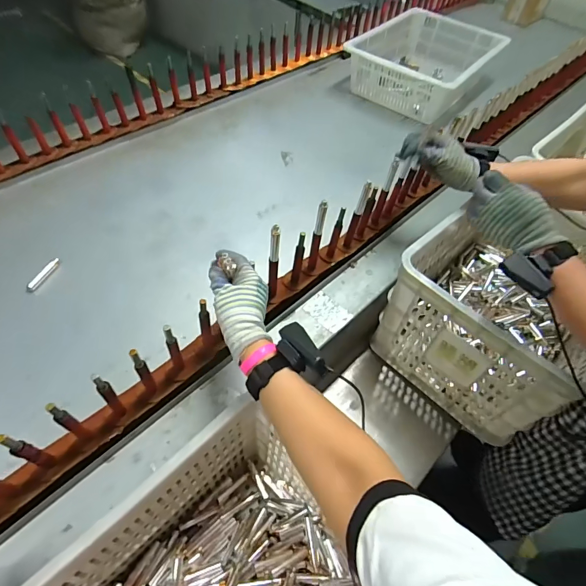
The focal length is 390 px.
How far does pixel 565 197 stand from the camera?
2.417 ft

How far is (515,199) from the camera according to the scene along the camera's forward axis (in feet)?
1.81

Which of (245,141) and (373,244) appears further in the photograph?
(245,141)

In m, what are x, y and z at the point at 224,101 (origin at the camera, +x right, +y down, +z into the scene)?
(-0.203, -0.567, 1.143)

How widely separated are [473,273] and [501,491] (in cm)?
51.1

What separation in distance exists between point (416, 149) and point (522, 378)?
1.455ft

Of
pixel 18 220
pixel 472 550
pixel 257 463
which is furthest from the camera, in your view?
pixel 18 220

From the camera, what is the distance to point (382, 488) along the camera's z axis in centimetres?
33.3

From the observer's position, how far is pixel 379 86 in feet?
4.00

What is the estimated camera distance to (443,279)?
3.306 feet

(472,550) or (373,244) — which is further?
(373,244)

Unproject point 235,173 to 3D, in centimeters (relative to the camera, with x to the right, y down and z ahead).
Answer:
(-14.6, -30.6, 99.0)

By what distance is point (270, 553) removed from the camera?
0.62m

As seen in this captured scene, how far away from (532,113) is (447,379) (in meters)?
1.04

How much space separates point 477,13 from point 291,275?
2.07 m

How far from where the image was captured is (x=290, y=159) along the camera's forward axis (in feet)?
3.36

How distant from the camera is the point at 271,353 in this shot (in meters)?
0.46

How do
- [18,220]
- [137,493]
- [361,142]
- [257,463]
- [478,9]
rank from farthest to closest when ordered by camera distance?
[478,9], [361,142], [18,220], [257,463], [137,493]

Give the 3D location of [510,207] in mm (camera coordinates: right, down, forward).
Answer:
(314, -124, 557)

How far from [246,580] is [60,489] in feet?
1.00

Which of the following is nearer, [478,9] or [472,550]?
[472,550]

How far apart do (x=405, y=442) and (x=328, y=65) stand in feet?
4.16

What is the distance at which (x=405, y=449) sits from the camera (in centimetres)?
78.1
